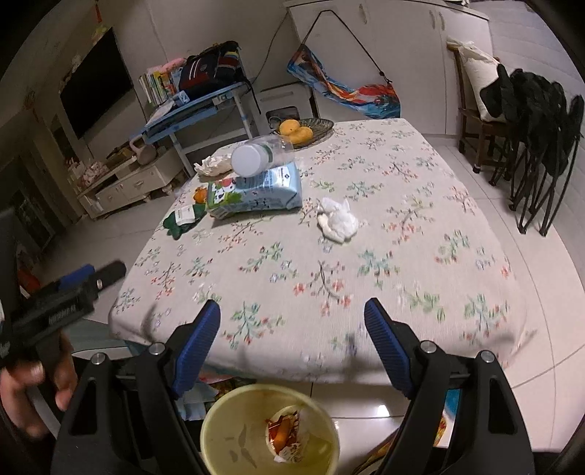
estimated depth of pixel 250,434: 351 mm
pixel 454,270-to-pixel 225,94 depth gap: 784 mm
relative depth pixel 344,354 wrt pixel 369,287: -31 mm
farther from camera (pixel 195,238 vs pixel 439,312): pixel 195,238
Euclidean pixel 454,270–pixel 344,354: 120 mm
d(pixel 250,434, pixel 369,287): 441 mm
